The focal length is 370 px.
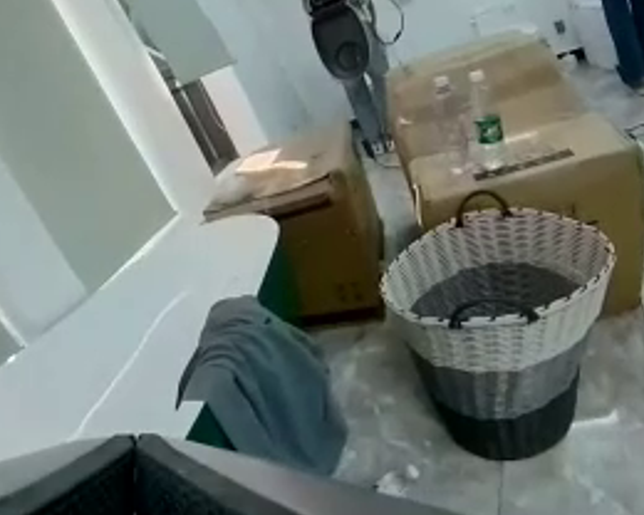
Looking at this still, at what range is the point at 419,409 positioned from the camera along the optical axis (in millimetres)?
995

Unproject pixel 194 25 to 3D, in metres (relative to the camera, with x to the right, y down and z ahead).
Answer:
(-0.645, -1.400, 1.963)

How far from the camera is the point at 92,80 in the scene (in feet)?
4.272

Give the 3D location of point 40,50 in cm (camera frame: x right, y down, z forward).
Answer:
(-100.3, -84.8, 105.6)

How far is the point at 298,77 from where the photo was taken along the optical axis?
3.392 meters

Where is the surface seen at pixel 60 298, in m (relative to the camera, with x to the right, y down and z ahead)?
(-0.720, 0.123, 0.876)

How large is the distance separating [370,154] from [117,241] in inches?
81.15

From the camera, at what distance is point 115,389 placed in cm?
91.0

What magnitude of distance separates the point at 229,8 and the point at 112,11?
130.0 centimetres

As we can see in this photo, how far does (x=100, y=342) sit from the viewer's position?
90.8 centimetres

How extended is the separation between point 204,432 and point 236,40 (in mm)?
2484

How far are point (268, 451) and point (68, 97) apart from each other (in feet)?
4.712

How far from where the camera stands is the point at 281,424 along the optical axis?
1.830 ft

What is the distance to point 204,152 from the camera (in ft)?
7.631

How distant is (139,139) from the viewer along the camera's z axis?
150.8 centimetres

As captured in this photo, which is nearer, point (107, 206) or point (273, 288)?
point (273, 288)

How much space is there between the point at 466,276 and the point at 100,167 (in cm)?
130.6

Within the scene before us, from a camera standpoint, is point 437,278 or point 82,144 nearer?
point 437,278

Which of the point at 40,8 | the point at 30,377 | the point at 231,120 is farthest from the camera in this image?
the point at 231,120

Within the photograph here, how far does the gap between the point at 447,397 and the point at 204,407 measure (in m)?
0.579

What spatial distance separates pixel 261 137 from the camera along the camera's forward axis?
7.651ft

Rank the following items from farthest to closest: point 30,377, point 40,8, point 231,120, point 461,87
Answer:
1. point 231,120
2. point 40,8
3. point 461,87
4. point 30,377

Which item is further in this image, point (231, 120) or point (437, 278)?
point (231, 120)
